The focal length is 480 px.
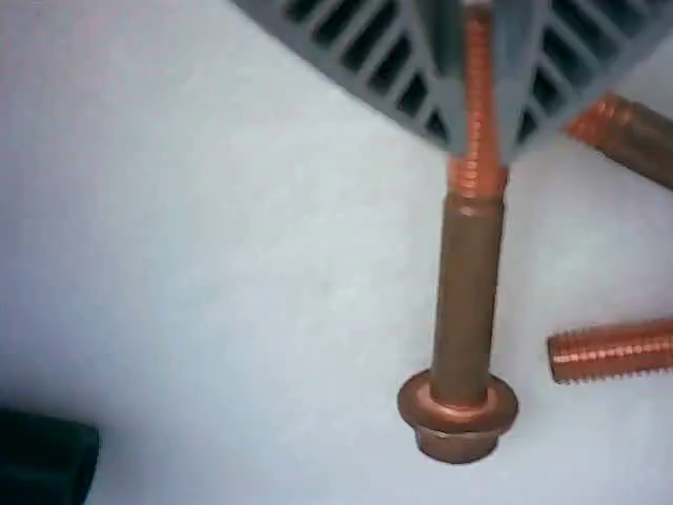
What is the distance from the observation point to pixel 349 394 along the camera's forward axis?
0.15m

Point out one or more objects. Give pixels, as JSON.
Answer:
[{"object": "white paper", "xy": [211, 262]}, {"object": "copper flanged bolt", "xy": [468, 304]}]

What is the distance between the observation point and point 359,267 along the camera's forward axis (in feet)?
0.52

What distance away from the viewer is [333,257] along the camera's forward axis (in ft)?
0.52

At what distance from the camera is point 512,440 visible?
0.15 meters

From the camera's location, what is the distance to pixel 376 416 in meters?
0.15
